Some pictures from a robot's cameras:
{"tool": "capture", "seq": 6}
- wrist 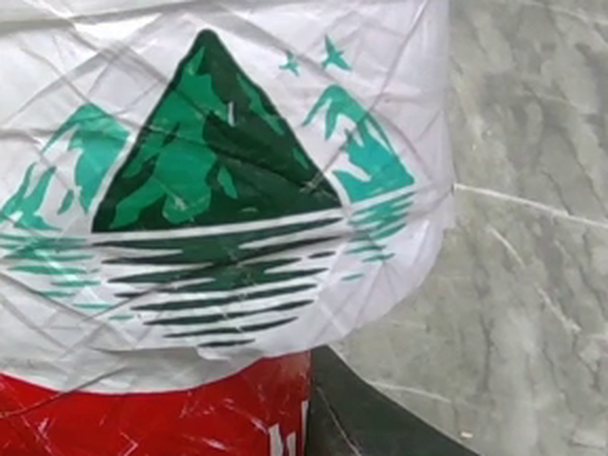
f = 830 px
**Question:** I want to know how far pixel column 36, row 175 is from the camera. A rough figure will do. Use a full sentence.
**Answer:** Pixel column 36, row 175 is at a depth of 0.07 m.

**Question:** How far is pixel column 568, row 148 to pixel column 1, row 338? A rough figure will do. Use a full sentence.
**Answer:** The direct distance between pixel column 568, row 148 and pixel column 1, row 338 works out to 0.27 m.

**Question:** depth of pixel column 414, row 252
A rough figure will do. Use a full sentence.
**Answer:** Pixel column 414, row 252 appears at a camera distance of 0.08 m.

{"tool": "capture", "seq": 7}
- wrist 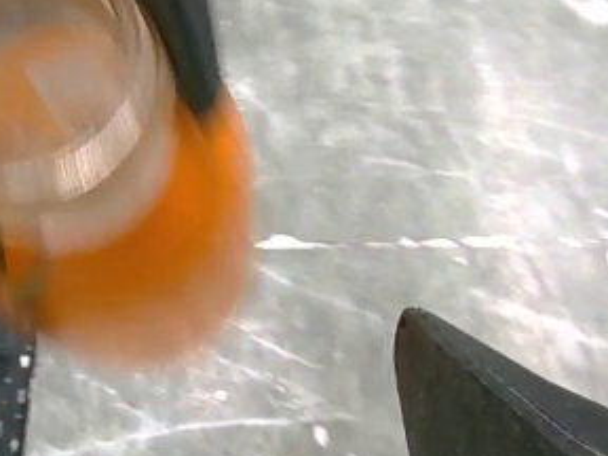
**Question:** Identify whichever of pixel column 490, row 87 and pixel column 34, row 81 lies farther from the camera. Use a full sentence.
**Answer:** In terms of distance to the camera, between pixel column 490, row 87 and pixel column 34, row 81 the larger belongs to pixel column 490, row 87.

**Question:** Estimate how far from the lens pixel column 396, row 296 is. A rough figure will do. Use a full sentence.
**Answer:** Pixel column 396, row 296 is at a depth of 0.37 m.

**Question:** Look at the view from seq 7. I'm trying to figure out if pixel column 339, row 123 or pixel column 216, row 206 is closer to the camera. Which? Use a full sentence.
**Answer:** From the camera's viewpoint, the closer of pixel column 339, row 123 and pixel column 216, row 206 is pixel column 216, row 206.

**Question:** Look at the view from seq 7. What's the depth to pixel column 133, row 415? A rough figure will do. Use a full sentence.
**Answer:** Pixel column 133, row 415 sits 0.36 m from the camera.

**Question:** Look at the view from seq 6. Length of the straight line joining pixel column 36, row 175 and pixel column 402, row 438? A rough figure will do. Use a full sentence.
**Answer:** Between pixel column 36, row 175 and pixel column 402, row 438, the distance is 0.05 m.

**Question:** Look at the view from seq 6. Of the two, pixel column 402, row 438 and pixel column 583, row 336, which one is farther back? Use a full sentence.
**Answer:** Out of pixel column 402, row 438 and pixel column 583, row 336, the one further from the camera is pixel column 583, row 336.

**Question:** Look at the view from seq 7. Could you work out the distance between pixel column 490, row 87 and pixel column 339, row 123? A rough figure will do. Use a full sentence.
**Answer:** Going straight from pixel column 490, row 87 to pixel column 339, row 123 covers 0.07 m.

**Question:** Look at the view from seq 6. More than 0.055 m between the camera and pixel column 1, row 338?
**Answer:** yes

